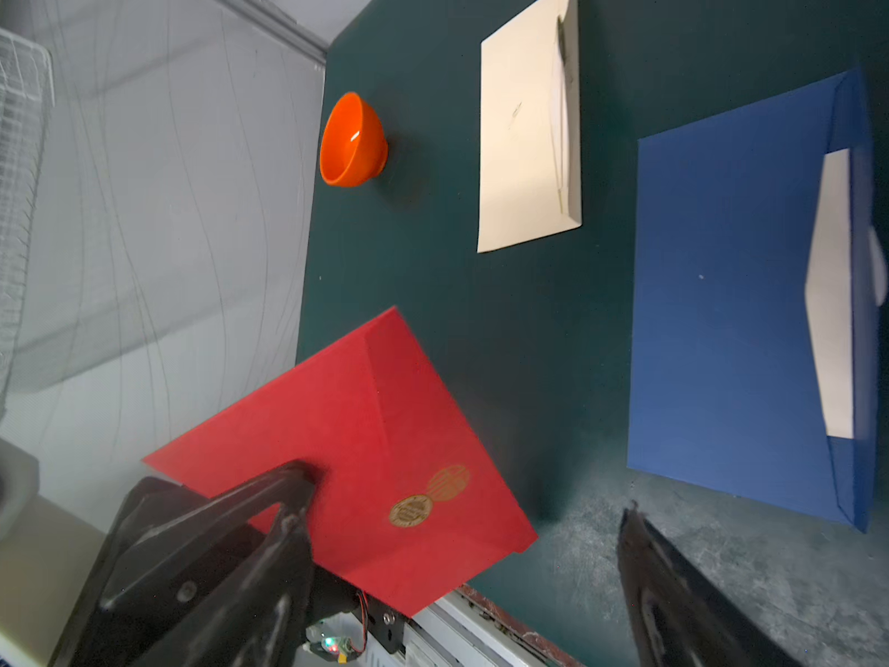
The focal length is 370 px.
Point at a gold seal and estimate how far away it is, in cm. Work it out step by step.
Location: (410, 512)
Opposite edges: (391, 522), (432, 501)
Span in pixels = sqrt((432 - 391)^2 + (522 - 501)^2) = 46 px
Real span: about 2.7 cm
Distance from the camera = focal length * real span / span in pixels = 370 * 2.7 / 46 = 21.7 cm
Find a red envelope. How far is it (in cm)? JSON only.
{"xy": [376, 427], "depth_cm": 18.1}
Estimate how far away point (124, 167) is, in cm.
52.5
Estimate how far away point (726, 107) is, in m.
0.237
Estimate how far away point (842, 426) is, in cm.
18.5
